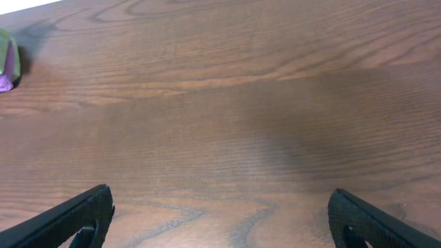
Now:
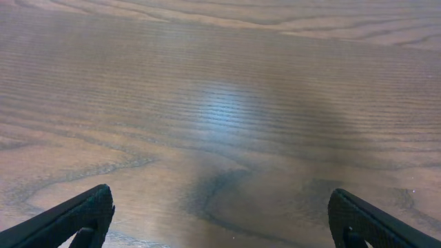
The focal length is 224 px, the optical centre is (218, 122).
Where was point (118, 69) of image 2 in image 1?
[161, 144]
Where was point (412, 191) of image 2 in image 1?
[403, 204]
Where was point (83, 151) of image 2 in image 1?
[155, 214]
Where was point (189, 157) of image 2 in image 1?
[226, 206]
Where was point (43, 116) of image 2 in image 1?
[123, 192]
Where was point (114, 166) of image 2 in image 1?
[177, 221]
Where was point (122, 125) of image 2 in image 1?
[175, 189]
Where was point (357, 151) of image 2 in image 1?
[354, 177]
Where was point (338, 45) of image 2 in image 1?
[329, 78]
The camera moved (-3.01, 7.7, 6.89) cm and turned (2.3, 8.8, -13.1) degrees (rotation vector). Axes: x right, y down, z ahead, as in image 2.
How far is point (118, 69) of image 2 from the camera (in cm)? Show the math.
In image 1: (161, 144)
Lens distortion: small
Corrected for the turn = (161, 144) rotated by (-2.3, -8.8, 13.1) degrees = (118, 136)
Disparity in y = 136 - 69 = 67 px
Pixels from centre = 136 - 122 = 14 px
Depth = (focal length * move down - pixels from centre * move ahead) / disparity = (224 * 7.7 - 14 * 6.89) / 67 = (1724.8 - 96.46) / 67 = 1628.34 / 67 = 24.3 cm
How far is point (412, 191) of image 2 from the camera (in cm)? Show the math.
In image 1: (403, 204)
Lens distortion: small
Corrected for the turn = (403, 204) rotated by (-2.3, -8.8, 13.1) degrees = (333, 239)
Disparity in x = 333 - 412 = -79 px
Pixels from centre = 333 - 218 = 115 px
Depth = (focal length * move right - pixels from centre * move ahead) / disparity = (224 * (-3.01) - 115 * 6.89) / (-79) = (-674.24 - 792.35) / (-79) = -1466.59 / (-79) = 18.6 cm
